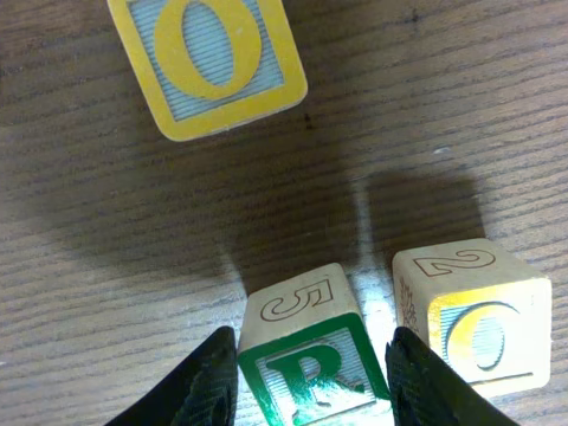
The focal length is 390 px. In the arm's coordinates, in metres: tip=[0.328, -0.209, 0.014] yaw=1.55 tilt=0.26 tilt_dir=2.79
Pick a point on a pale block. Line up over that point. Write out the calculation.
Pale block: pixel (310, 367)
Going straight down, the gripper lands at: (305, 349)
Offset right in the image ≈ 0.000 m
Offset up in the image ≈ -0.001 m
Image right, in the arm's axes = (cos(yaw), sin(yaw)) = (cos(1.55), sin(1.55)) = (0.021, 1.000)
Image up, in the arm's axes = (-sin(yaw), cos(yaw)) = (-1.000, 0.021)
Move = offset right × image right + offset up × image up = 0.000 × (0.021, 1.000) + (-0.001) × (-1.000, 0.021) = (0.001, 0.000) m
New position = tip + move = (0.328, -0.209) + (0.001, 0.000) = (0.329, -0.209) m
Length of the move = √(0.001² + 0.000²) = 0.001 m
Already lined up (within 0.02 m)? 0.001 < 0.02, so yes
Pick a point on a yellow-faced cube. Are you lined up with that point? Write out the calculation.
Yellow-faced cube: pixel (213, 53)
Going straight down, the gripper lands at: (305, 349)
Offset right in the image ≈ -0.018 m
Offset up in the image ≈ 0.067 m
Image right, in the arm's axes = (cos(yaw), sin(yaw)) = (cos(1.55), sin(1.55)) = (0.021, 1.000)
Image up, in the arm's axes = (-sin(yaw), cos(yaw)) = (-1.000, 0.021)
Move = offset right × image right + offset up × image up = -0.018 × (0.021, 1.000) + 0.067 × (-1.000, 0.021) = (-0.067, -0.017) m
New position = tip + move = (0.328, -0.209) + (-0.067, -0.017) = (0.261, -0.226) m
Length of the move = √((-0.067)² + (-0.017)²) = 0.069 m
Lined up (within 0.02 m)? 0.069 ≥ 0.02, so no
